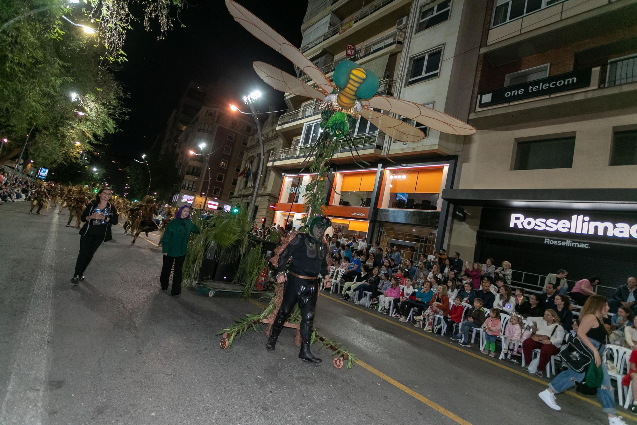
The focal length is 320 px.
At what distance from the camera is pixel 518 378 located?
18.7 ft

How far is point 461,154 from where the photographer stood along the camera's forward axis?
631 inches

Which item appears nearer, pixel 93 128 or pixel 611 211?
pixel 611 211

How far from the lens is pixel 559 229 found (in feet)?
40.0

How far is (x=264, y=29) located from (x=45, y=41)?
1398cm

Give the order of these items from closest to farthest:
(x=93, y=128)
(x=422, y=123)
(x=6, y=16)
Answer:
(x=422, y=123)
(x=6, y=16)
(x=93, y=128)

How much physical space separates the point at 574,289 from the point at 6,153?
133 ft

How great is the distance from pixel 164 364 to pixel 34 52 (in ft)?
45.7

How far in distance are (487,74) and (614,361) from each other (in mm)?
14468

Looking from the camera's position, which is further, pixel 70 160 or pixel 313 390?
pixel 70 160

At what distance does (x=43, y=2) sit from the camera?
994 cm

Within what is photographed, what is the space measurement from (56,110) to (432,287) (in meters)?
21.3

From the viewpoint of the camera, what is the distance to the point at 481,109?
14.8 m

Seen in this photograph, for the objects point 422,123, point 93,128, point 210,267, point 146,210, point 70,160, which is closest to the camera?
point 422,123

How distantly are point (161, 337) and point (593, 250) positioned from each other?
14.2m

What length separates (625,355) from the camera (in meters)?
5.81

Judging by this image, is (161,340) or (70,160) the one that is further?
(70,160)

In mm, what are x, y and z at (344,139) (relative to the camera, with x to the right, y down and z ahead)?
(426, -1183, 5156)

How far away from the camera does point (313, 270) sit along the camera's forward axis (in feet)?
14.8

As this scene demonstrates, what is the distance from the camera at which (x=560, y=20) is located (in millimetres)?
12969

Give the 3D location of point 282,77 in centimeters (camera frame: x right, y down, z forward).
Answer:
(-57, -212, 502)

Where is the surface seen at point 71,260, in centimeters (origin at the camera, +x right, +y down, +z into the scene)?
(-616, 118, 793)

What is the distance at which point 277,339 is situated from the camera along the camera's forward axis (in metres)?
5.04
